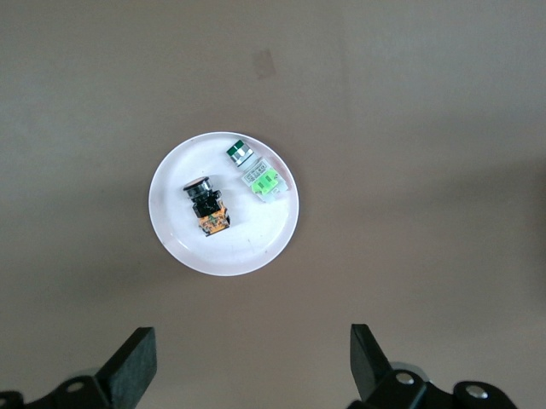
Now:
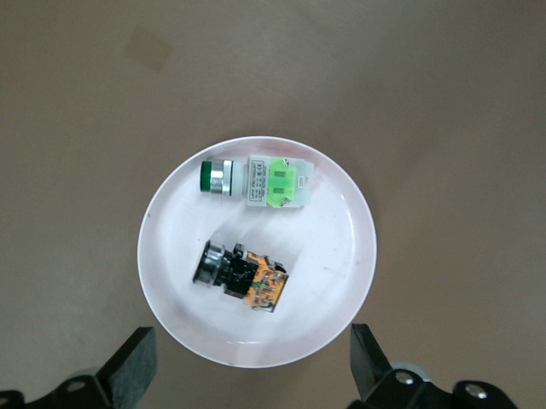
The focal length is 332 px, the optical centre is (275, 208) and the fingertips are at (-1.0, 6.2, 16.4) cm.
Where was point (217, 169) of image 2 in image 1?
[243, 150]
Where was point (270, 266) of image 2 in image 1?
[224, 214]
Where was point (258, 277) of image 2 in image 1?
[215, 215]
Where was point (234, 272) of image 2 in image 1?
[206, 202]
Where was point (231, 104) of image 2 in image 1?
[277, 125]
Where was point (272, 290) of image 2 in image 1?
[215, 226]
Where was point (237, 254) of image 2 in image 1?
[215, 195]
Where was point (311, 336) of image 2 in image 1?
[212, 266]
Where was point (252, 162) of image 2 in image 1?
[261, 161]
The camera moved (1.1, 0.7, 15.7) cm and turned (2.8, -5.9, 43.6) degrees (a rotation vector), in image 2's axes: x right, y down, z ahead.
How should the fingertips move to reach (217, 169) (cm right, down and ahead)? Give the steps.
Match in image 1: (243, 150)
Lens distortion: small
Without the rotation = (243, 150) rotated by (-2.8, 5.9, -43.6) degrees = (249, 191)
Parallax in x = 249 - 217 = 32 px
Pixels from centre = 249 - 275 = -26 px
Depth = (focal length × move right - pixels from centre × move ahead) / parallax = (332 × 1.1 - (-26) × 15.7) / 32 = (365.2 - (-408.2)) / 32 = 773.4 / 32 = 24.2 cm
Right of the camera = (x - centre x) × depth / focal length = (217 - 275) × 24.2 / 332 = -4.2 cm
Down from the camera = (y - centre y) × depth / focal length = (169 - 208) × 24.2 / 332 = -2.8 cm
Offset = (right, down, depth) - fingertips = (-4.2, -2.8, 24.2) - (-1.0, 6.2, 16.4) = (-3.2, -9.0, 7.8) cm
Would closing now pinch that exact spot? no
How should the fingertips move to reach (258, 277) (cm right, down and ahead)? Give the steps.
Match in image 1: (215, 215)
Lens distortion: small, but the point shifts too little to triangulate reliably
Depth by eye ≈ 24.7 cm
Right of the camera = (x - centre x) × depth / focal length = (258 - 275) × 24.7 / 332 = -1.3 cm
Down from the camera = (y - centre y) × depth / focal length = (277 - 208) × 24.7 / 332 = 5.1 cm
Offset = (right, down, depth) - fingertips = (-1.3, 5.1, 24.7) - (-1.0, 6.2, 16.4) = (-0.3, -1.1, 8.3) cm
Would closing now pinch that exact spot? no
